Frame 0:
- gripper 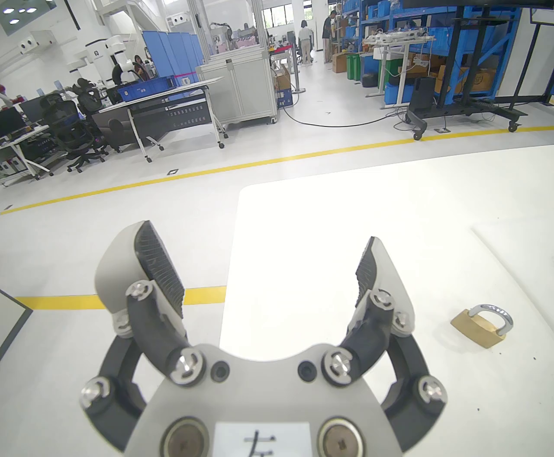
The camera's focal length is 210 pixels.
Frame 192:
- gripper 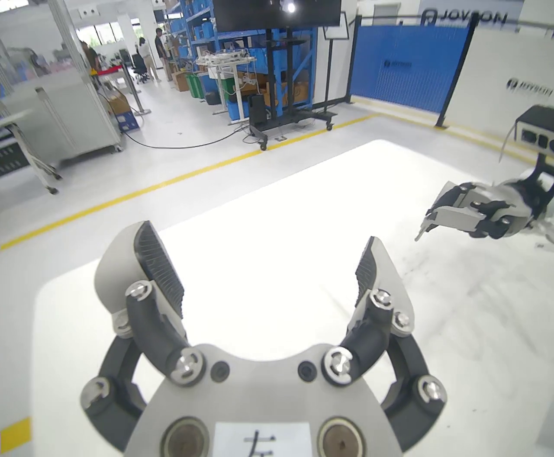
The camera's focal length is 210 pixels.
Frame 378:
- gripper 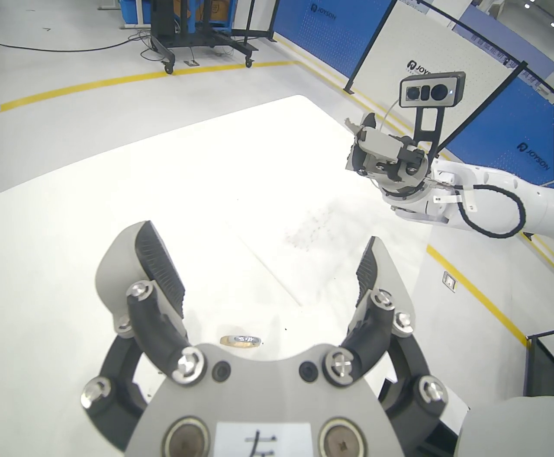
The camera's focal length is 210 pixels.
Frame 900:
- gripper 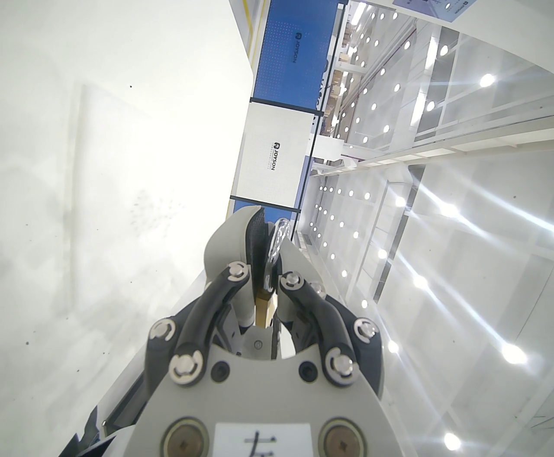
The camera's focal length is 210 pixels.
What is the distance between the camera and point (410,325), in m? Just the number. 6.762
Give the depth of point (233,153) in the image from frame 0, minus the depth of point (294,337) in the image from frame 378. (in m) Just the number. 2.244
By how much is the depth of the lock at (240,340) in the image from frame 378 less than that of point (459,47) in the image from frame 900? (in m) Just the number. 5.209
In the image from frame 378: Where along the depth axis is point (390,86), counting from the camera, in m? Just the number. 2.396
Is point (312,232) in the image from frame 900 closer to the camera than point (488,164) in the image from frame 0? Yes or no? No.
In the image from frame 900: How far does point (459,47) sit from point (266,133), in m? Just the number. 7.503
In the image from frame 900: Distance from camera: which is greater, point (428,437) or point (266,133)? point (428,437)
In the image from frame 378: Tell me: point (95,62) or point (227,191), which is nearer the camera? point (227,191)
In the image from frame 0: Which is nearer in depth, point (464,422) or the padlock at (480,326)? point (464,422)
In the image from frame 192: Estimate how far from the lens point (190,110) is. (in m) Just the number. 3.943
